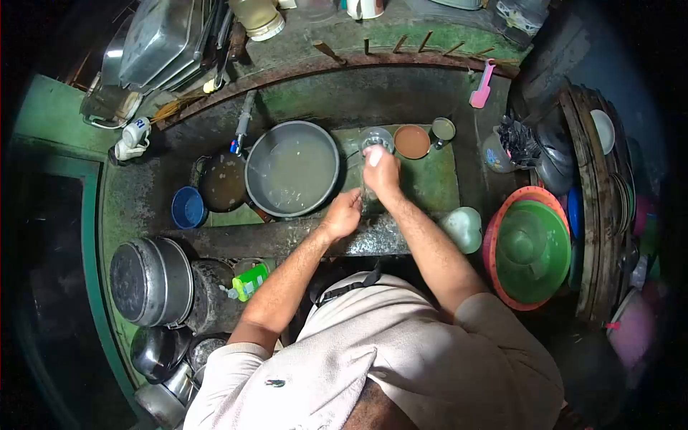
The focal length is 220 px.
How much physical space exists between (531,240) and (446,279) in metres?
0.45

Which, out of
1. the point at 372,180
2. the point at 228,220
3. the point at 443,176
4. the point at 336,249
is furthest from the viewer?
the point at 228,220

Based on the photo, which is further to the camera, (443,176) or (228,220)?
(228,220)

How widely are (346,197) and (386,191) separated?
0.08 metres

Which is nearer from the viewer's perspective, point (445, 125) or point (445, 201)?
point (445, 125)

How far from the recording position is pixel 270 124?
808 millimetres

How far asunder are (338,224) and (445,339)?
0.922 ft

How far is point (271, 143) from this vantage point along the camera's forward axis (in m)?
0.90

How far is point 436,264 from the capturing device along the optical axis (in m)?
0.36

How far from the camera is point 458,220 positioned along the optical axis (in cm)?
63.2

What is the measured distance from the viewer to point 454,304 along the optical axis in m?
0.32

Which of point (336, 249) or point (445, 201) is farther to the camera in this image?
point (445, 201)

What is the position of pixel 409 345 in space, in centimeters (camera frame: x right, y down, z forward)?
(7.9, 13.1, 20.9)

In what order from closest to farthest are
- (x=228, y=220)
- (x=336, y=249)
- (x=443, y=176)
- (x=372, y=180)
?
(x=372, y=180)
(x=336, y=249)
(x=443, y=176)
(x=228, y=220)

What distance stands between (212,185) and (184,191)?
0.24 meters

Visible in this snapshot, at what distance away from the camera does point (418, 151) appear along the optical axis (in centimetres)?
78.6

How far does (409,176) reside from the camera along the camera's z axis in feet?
2.92

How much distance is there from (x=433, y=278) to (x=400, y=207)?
151 mm

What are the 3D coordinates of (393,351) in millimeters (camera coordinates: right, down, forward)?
(60, 137, 208)

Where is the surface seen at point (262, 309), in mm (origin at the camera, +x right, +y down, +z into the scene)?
(-131, 142, 345)

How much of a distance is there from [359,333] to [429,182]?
784 mm

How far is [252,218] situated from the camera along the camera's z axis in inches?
39.89

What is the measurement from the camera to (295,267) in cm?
39.6
